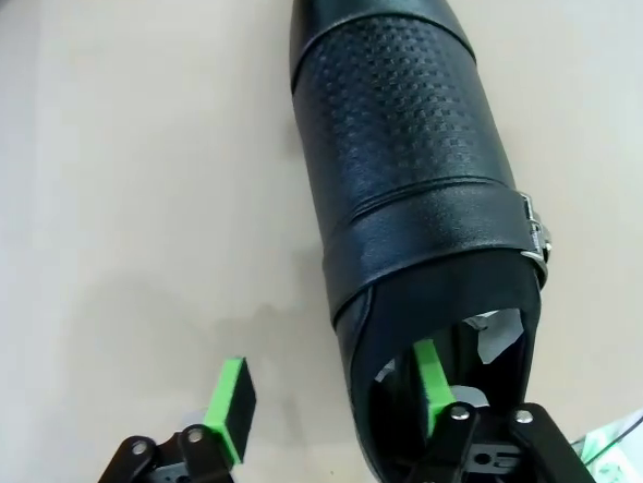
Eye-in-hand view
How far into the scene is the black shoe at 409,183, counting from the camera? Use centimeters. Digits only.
11.4
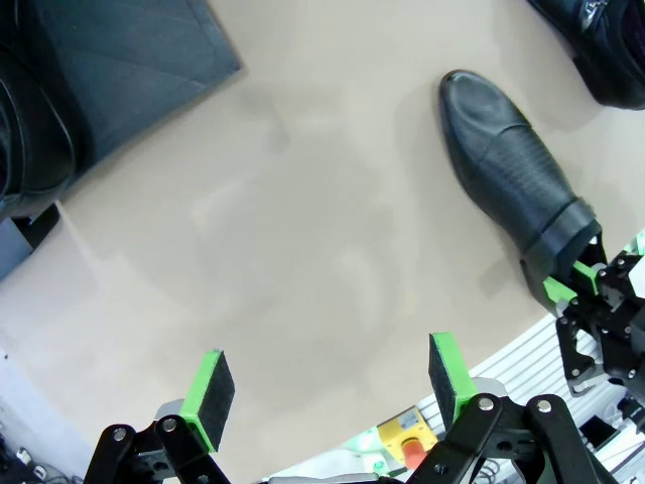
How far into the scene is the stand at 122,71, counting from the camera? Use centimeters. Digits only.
20.3
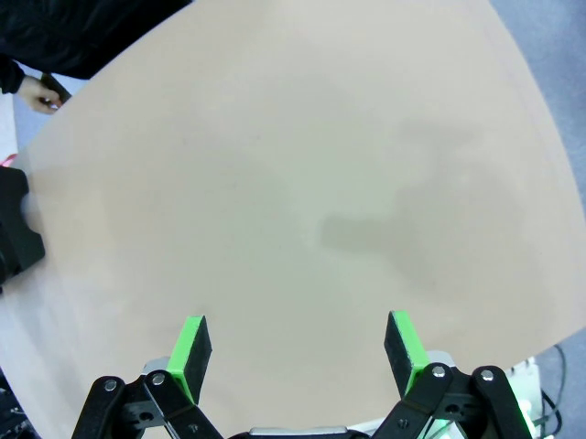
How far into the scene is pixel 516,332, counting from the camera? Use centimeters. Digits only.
32.0
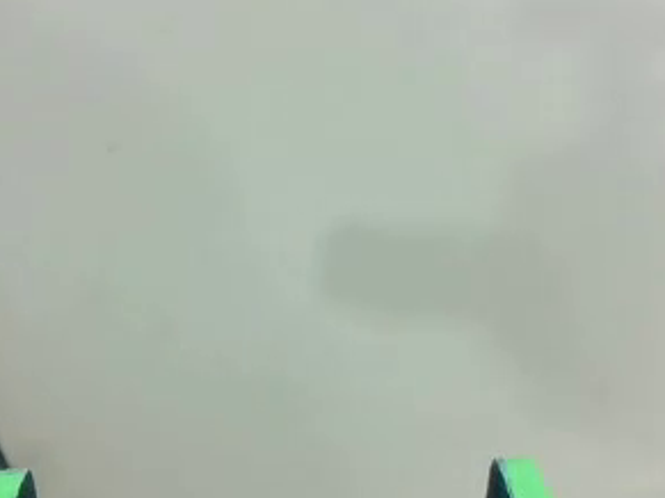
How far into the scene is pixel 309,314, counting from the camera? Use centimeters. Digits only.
36.2
